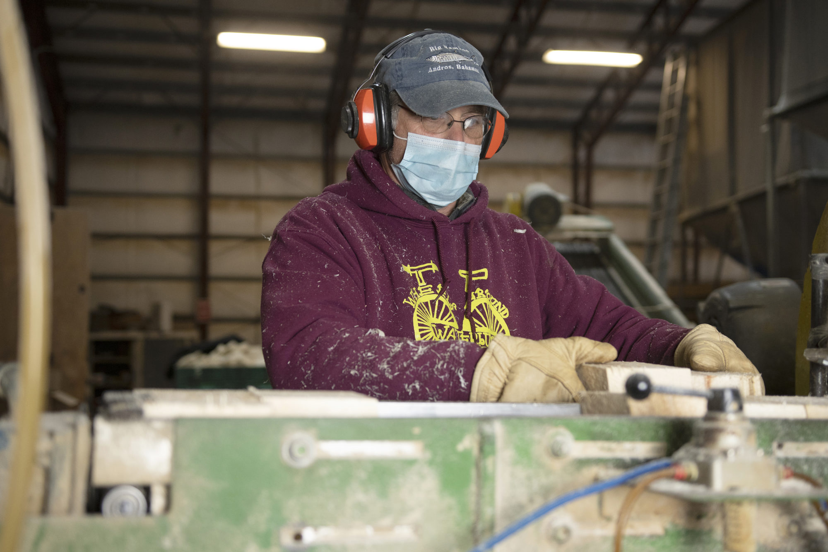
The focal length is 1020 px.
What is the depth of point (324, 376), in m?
1.452
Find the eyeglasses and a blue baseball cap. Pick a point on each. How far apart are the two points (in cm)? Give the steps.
Eyeglasses: at (447, 120), depth ≈ 186.4 cm
Blue baseball cap: at (435, 74), depth ≈ 178.6 cm
Offset across the image ≈ 7.3 cm
Depth offset = 186.4 - 178.6 = 7.8 cm
Distance = √(offset across the image² + depth offset²) = √(7.3² + 7.8²) = 10.7 cm
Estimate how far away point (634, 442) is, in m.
1.160
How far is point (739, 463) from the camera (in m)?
1.096
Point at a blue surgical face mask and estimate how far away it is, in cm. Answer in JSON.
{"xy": [437, 167], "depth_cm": 186.7}
